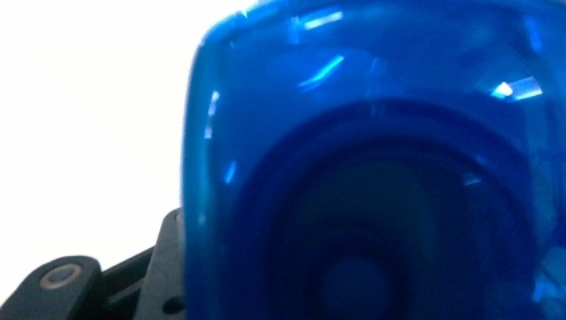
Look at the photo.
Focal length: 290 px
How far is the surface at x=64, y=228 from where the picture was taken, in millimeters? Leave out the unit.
198
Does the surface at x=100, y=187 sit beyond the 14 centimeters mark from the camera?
Yes.
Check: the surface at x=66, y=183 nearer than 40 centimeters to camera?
Yes.
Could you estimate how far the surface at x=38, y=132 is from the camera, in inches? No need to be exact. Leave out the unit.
8
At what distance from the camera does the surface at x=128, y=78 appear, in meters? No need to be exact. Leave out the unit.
0.21
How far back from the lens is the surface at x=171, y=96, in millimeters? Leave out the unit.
206
